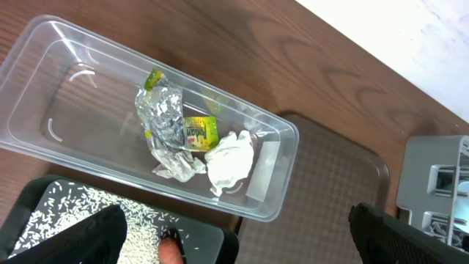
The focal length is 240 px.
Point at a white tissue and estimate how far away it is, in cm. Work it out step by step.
Pixel: (229, 158)
Opposite edges: (216, 146), (244, 178)
Size in the image = sqrt((244 - 216)^2 + (178 - 146)^2) = 43 px
Physical size: about 6.3 cm
Depth = focal length * physical size / size in the image = 240 * 6.3 / 43 = 35.2 cm
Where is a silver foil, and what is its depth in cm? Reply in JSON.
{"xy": [158, 102], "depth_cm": 27.5}
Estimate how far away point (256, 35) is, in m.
0.427
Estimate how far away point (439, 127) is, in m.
0.605
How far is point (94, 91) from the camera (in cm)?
32.2
